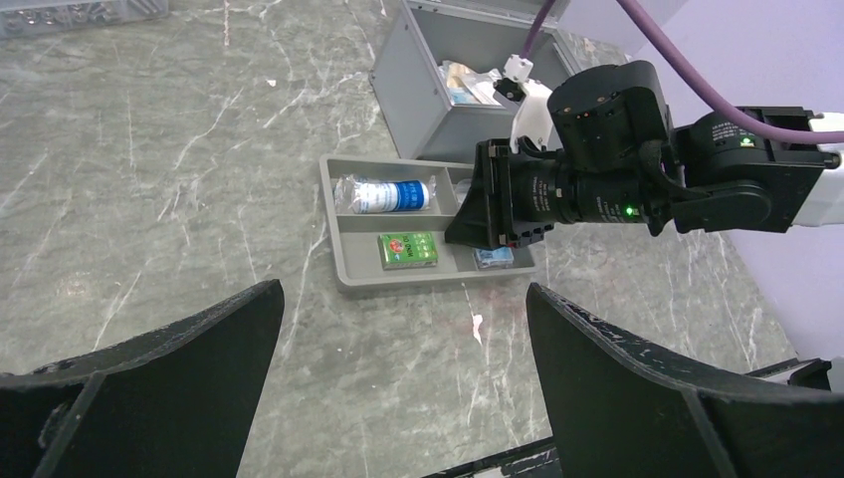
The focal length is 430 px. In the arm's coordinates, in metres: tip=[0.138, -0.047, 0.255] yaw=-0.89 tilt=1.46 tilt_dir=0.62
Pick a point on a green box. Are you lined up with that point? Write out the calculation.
Green box: pixel (408, 248)
Spot straight below the gripper: (278, 411)
Offset right in the image ≈ 0.097 m
Offset up in the image ≈ 0.162 m
Image right, in the arm's axes = (cos(yaw), sin(yaw)) = (cos(-0.89), sin(-0.89)) = (0.629, -0.777)
Image up, in the arm's axes = (-sin(yaw), cos(yaw)) = (0.777, 0.629)
Move = offset right × image right + offset up × image up = 0.097 × (0.629, -0.777) + 0.162 × (0.777, 0.629) = (0.187, 0.027) m
New position = tip + move = (0.138, -0.047) + (0.187, 0.027) = (0.325, -0.020) m
Distance to move = √(0.187² + 0.027²) = 0.189 m
Lined up (within 0.02 m)? 0.189 ≥ 0.02, so no
